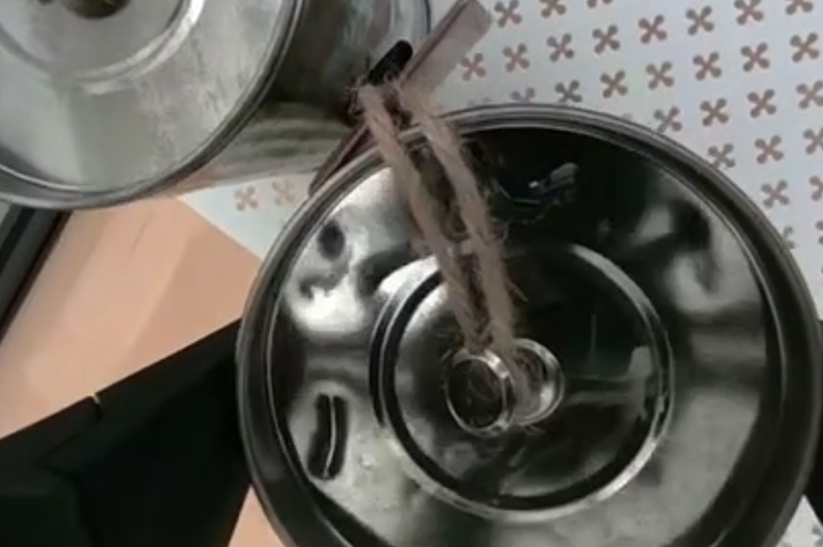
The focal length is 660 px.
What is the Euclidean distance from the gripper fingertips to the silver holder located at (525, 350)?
3.2cm
